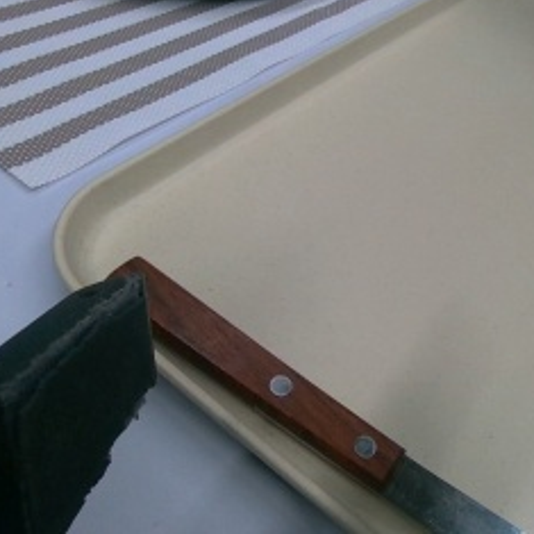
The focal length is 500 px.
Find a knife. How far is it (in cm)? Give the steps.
Position in the image: (201, 337)
Endpoints: (293, 432), (323, 392)
Apparent span = √((323 - 293)² + (432 - 392)²) = 50 px
True span ≈ 1.3 cm
Depth = focal length × true span / apparent span = 500 × 1.3 / 50 = 13.0 cm
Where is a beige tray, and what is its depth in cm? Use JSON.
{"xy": [416, 214], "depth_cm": 20.1}
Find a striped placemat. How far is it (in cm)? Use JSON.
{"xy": [51, 71], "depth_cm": 21.6}
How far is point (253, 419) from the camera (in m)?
0.135
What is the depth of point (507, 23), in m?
0.329
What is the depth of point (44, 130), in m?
0.194
